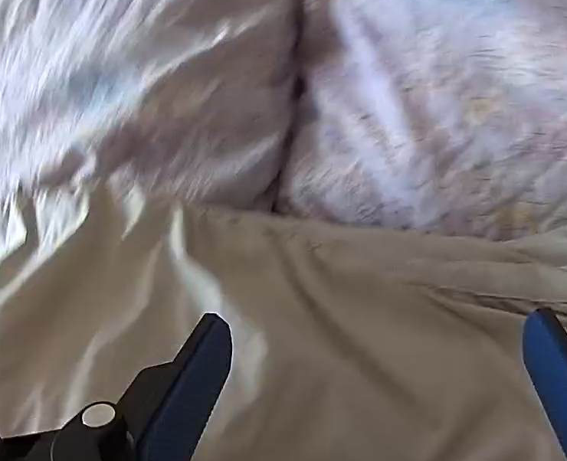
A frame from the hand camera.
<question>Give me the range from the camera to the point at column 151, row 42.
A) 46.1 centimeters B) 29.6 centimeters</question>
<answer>B</answer>
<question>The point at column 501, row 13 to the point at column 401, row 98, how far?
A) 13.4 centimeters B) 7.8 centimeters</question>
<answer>B</answer>
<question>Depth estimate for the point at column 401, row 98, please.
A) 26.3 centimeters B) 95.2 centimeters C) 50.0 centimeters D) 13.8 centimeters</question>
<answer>A</answer>
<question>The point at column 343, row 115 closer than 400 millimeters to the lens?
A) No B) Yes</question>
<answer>B</answer>
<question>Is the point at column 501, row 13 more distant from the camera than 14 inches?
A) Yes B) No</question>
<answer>B</answer>
